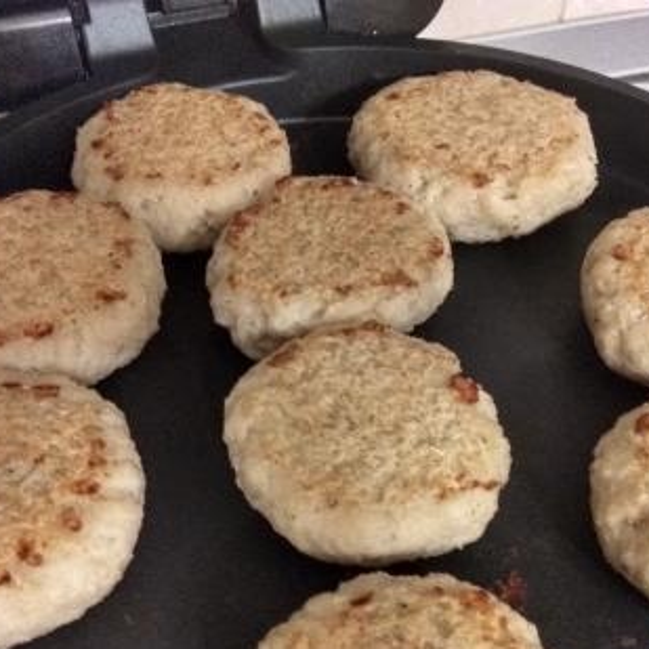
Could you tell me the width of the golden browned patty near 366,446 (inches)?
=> About 3.1 inches.
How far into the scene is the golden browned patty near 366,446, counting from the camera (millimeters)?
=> About 418 millimeters.
